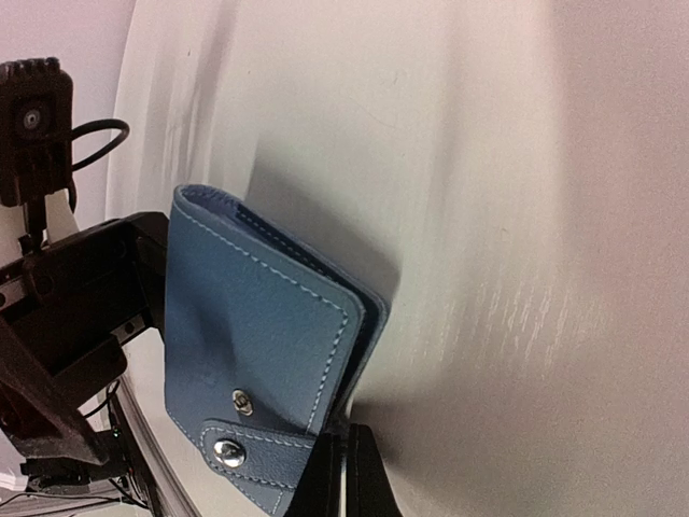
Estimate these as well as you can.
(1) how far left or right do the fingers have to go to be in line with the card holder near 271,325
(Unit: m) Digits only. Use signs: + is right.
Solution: -0.016
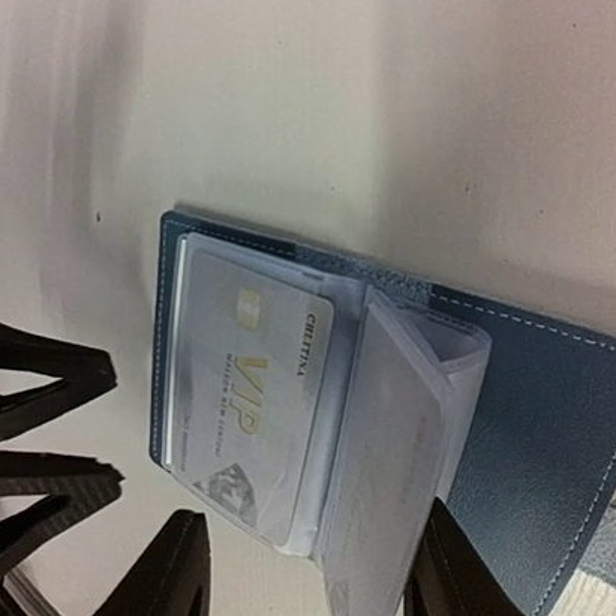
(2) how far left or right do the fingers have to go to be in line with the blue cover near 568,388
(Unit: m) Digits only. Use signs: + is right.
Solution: 0.063
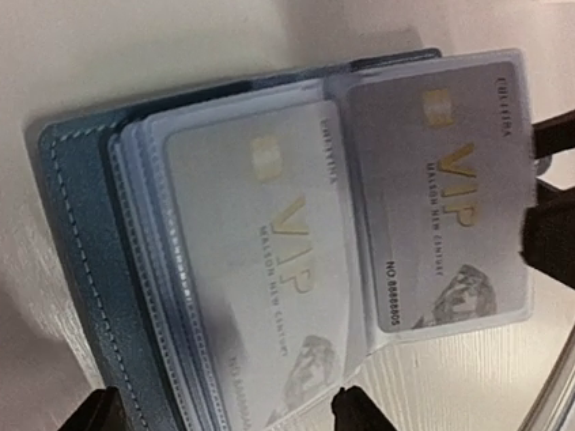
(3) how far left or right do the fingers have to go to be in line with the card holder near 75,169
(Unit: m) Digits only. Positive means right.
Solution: -0.032
